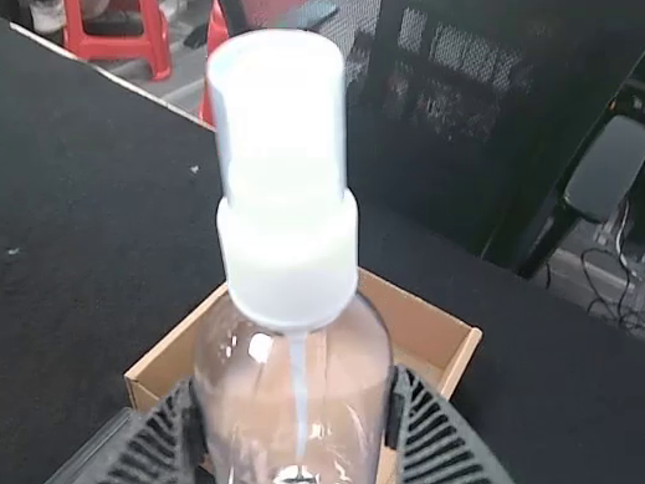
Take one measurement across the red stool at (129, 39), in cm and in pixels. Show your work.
Physical span ≈ 24.9 cm
Edge pixels: (65, 39), (167, 39)
Apparent span = 167 - 65 = 102 px
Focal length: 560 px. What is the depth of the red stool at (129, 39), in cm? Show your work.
Distance = focal length · physical span / apparent span = 560 · 24.9 / 102 = 136.7 cm
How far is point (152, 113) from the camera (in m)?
0.516
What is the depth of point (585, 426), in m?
0.363
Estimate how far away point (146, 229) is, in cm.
42.8
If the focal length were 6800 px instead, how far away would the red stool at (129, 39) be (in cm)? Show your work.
Distance = focal length · physical span / apparent span = 6800 · 24.9 / 102 = 1660.0 cm
